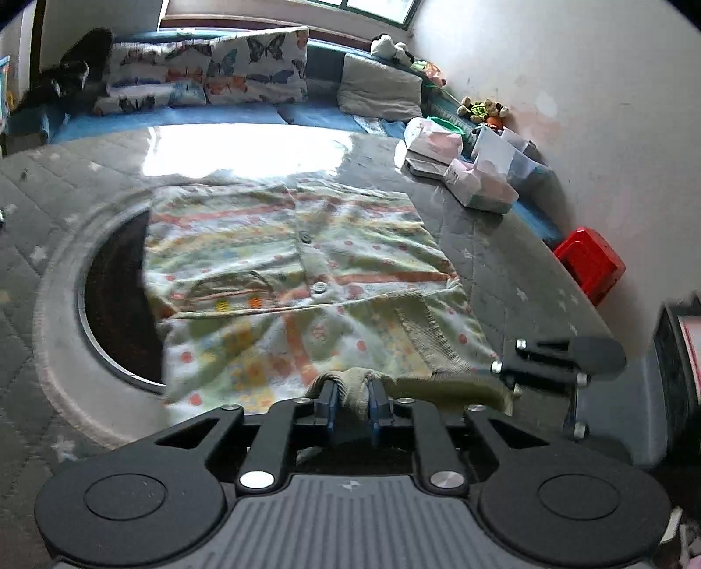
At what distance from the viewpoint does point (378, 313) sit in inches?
11.01

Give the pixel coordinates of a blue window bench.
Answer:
(184,120)

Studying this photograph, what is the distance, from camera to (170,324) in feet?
0.69

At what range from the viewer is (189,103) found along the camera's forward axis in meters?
1.21

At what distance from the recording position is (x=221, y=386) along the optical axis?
0.20 m

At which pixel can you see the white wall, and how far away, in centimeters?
[591,88], 115.5 centimeters

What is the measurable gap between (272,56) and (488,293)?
1.78 m

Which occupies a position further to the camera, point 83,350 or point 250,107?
point 250,107

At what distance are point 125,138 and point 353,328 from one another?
0.47 m

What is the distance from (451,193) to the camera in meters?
0.55

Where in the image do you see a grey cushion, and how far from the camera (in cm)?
(378, 88), 173.1 cm

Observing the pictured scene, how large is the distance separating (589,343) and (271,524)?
0.774ft

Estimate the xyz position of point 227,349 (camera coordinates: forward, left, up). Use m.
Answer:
(0.214, 0.087, -0.029)

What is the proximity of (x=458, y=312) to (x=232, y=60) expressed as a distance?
1.79 metres

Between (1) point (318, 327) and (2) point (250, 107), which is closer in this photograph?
(1) point (318, 327)

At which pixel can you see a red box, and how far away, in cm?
(589, 262), 120.7 cm

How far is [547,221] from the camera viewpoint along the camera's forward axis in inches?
61.81

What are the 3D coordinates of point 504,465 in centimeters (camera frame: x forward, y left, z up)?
(6.0, -3.3, -3.5)

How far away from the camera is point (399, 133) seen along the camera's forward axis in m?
1.63

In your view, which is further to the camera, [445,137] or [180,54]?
[180,54]

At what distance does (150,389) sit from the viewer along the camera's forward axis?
7.52 inches
